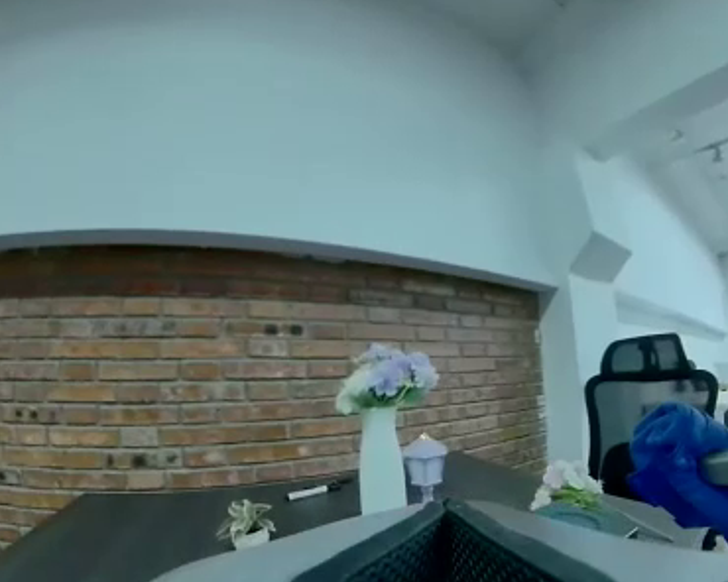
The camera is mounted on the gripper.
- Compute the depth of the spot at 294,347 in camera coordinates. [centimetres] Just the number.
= 88.4
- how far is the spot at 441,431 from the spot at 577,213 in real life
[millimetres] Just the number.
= 1084
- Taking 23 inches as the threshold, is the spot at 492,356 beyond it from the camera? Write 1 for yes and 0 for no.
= 1
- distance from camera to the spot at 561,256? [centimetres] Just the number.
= 113.8
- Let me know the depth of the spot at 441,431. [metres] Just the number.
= 0.929
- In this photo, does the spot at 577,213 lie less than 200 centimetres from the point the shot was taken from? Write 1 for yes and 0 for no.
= 1
